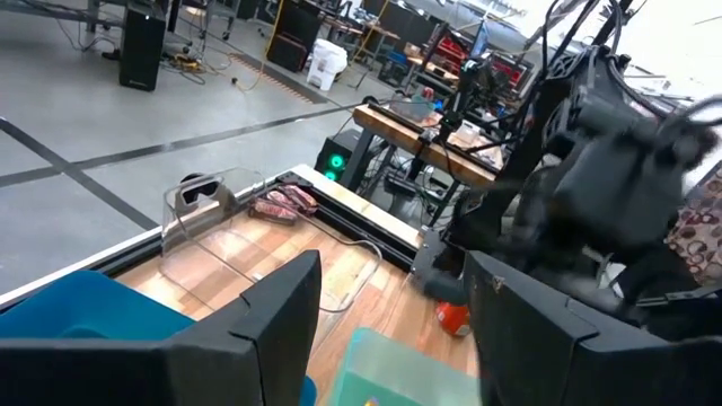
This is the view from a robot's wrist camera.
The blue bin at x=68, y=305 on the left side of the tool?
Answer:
yes
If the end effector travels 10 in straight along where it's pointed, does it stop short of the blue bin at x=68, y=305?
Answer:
no
